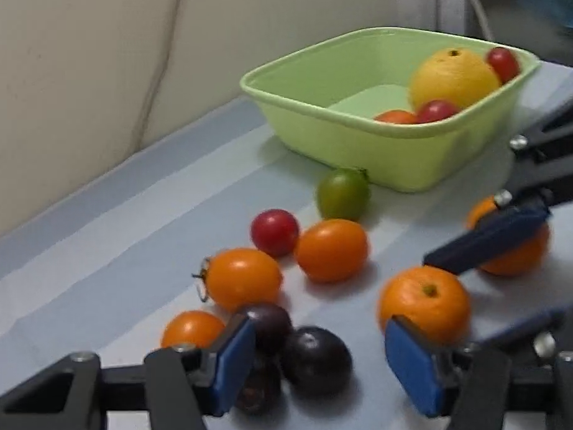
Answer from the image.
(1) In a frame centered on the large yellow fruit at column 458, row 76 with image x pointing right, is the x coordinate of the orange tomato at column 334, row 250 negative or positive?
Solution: negative
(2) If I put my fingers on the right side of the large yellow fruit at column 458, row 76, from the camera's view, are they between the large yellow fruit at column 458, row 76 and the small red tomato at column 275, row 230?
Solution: no
